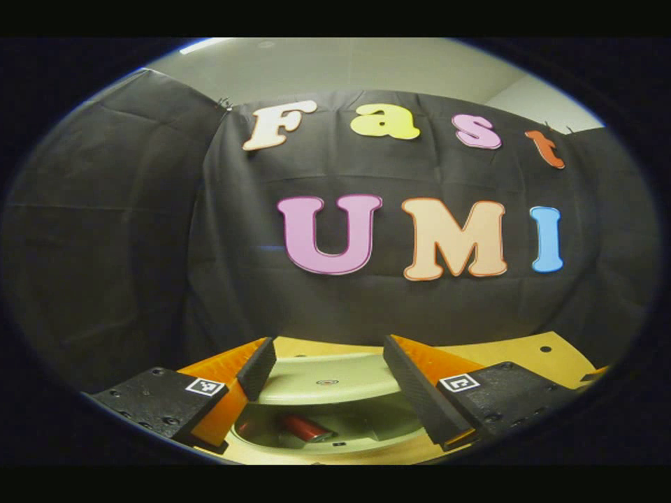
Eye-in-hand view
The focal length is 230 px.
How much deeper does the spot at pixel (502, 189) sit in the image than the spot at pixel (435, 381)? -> approx. 0.455 meters
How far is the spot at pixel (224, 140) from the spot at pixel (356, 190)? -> approx. 0.602 meters
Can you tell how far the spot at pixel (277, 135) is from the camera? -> approx. 0.668 meters
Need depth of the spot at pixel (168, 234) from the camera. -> approx. 0.567 meters
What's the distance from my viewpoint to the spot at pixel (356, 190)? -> approx. 0.621 meters
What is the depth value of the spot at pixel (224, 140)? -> approx. 0.705 meters
